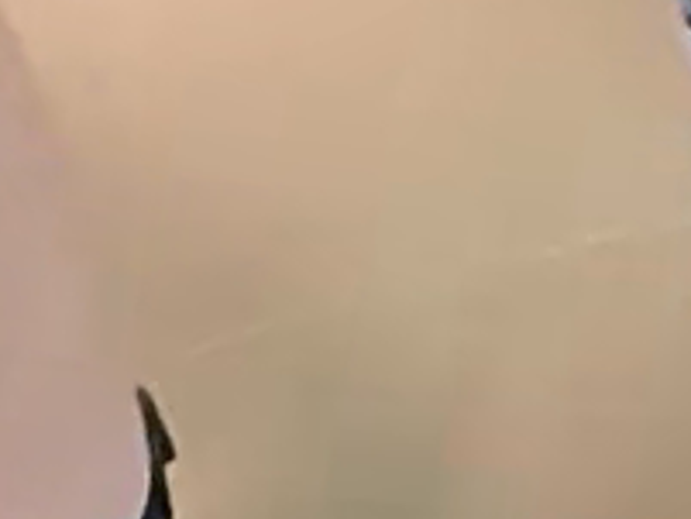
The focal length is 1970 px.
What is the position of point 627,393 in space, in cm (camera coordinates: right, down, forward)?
(9.0, 4.3, 62.4)

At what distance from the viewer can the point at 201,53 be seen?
716 mm

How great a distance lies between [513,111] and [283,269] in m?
0.10

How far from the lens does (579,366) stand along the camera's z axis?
633mm

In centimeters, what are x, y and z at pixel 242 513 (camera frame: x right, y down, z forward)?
(-3.2, 7.9, 61.4)

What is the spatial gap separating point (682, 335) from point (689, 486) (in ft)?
0.18

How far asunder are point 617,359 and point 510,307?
0.04m

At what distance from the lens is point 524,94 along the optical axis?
2.275 feet

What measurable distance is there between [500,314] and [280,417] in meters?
0.08

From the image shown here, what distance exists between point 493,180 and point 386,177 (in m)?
0.04

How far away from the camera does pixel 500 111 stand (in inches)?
27.25

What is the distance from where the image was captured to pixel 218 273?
66.5 cm

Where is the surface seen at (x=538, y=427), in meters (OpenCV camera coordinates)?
(0.061, 0.053, 0.622)

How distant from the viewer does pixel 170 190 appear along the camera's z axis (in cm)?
68.6

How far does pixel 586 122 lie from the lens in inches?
26.92

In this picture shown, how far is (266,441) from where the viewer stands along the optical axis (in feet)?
2.07

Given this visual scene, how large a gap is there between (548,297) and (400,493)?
0.09 m

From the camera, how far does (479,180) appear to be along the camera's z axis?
26.64 inches
